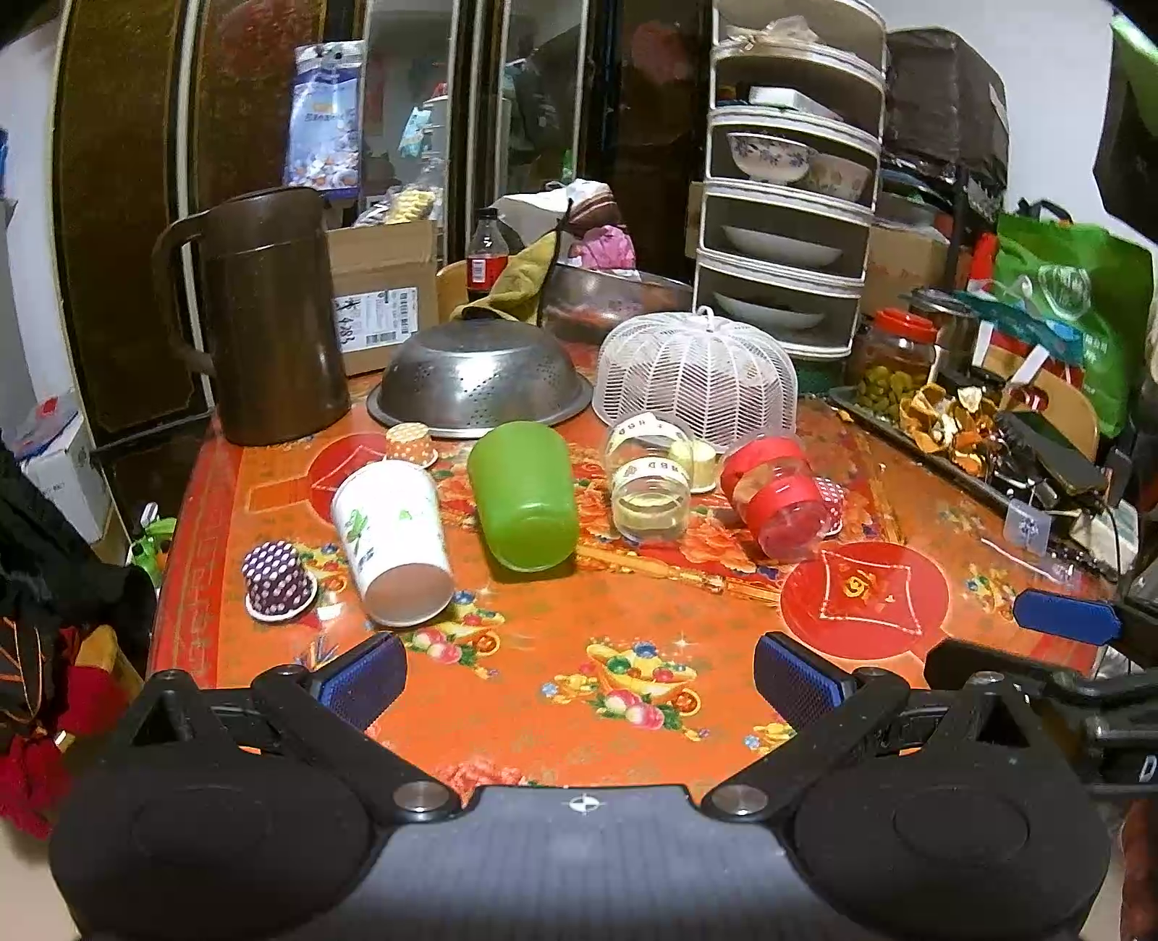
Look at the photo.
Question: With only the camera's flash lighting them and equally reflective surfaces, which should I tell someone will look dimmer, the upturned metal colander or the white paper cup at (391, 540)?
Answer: The upturned metal colander

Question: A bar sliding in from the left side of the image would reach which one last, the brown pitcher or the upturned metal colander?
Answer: The upturned metal colander

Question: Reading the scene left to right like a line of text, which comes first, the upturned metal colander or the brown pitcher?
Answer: The brown pitcher

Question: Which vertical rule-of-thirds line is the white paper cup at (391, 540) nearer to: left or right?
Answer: Left

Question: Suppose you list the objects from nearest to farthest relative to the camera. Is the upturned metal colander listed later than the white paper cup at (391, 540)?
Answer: Yes

